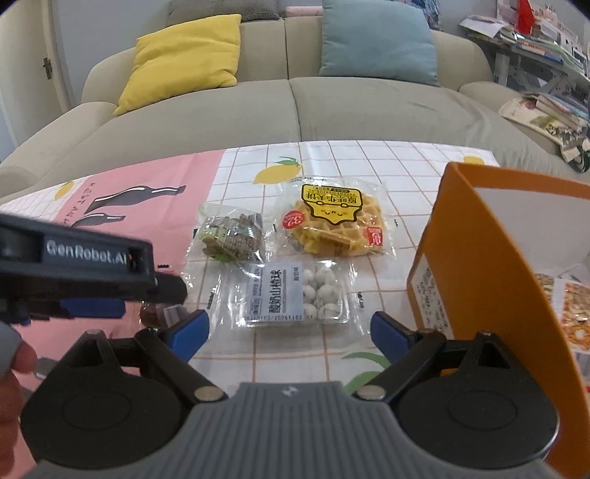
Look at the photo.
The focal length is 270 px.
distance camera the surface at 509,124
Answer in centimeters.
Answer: Approximately 58.1 cm.
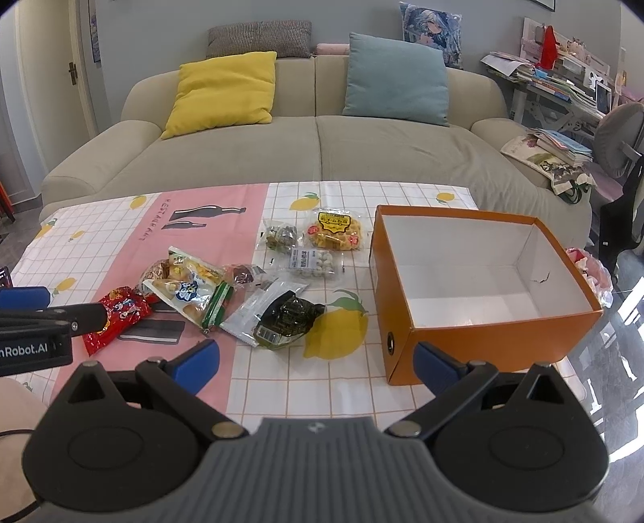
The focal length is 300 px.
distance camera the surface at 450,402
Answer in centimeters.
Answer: Approximately 6.6 cm.
